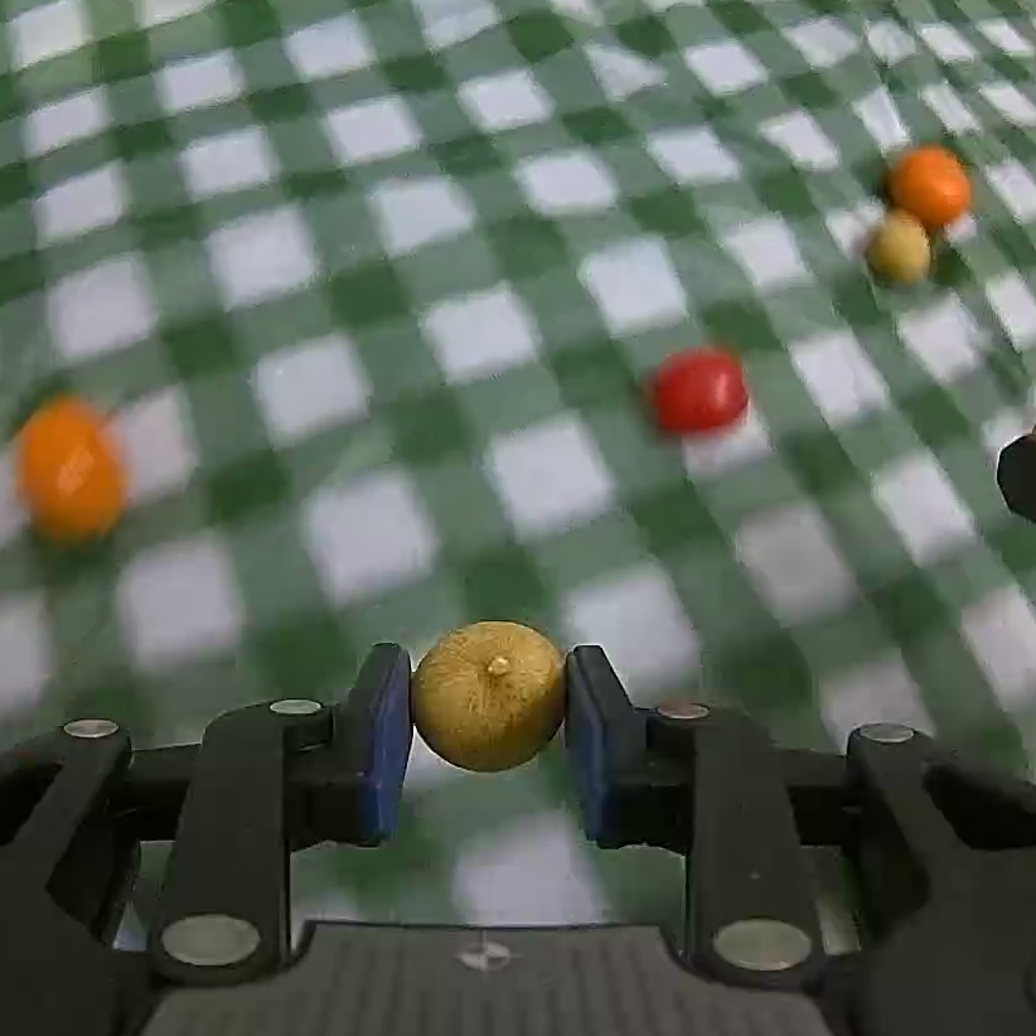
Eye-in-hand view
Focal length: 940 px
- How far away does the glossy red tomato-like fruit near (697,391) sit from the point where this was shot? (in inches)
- roughly 11.5 in
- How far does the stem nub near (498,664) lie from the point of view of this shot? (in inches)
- roughly 5.2 in
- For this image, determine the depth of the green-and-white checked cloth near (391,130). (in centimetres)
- roughly 36.9 cm
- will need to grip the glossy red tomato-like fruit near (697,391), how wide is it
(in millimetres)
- roughly 32 mm
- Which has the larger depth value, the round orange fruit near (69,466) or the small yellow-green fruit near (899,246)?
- the small yellow-green fruit
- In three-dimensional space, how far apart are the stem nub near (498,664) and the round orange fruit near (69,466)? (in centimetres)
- roughly 18.0 cm
